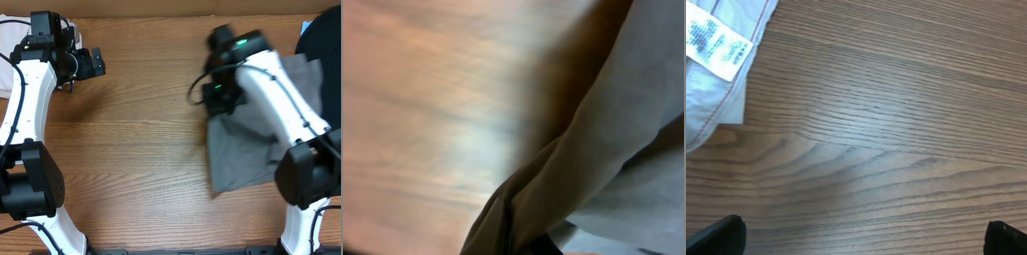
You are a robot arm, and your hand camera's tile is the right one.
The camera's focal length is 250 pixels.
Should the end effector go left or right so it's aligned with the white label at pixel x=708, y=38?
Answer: I'd say left.
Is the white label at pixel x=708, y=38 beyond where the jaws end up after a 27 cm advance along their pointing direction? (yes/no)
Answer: No.
